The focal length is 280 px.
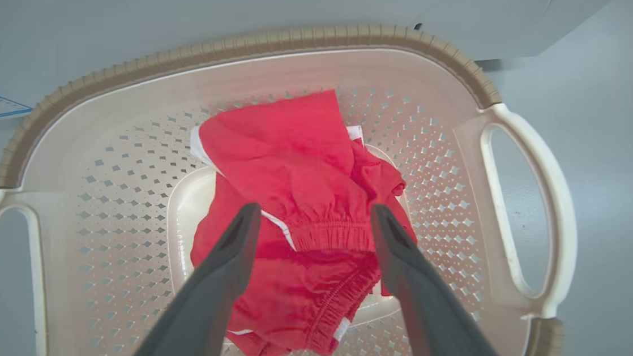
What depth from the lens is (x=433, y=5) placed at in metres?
0.199

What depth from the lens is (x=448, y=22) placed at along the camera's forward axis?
22.1 centimetres

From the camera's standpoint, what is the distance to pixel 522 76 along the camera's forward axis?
0.339 meters

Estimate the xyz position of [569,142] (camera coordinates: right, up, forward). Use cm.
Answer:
(31.7, 4.5, 33.3)

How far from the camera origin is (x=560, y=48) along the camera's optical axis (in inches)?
13.99

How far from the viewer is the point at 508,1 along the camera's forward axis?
19.7 centimetres

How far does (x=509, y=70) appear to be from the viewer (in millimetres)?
335

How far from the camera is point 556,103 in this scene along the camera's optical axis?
340 mm

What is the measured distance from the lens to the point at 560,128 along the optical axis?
1.104ft

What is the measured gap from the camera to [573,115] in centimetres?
33.7
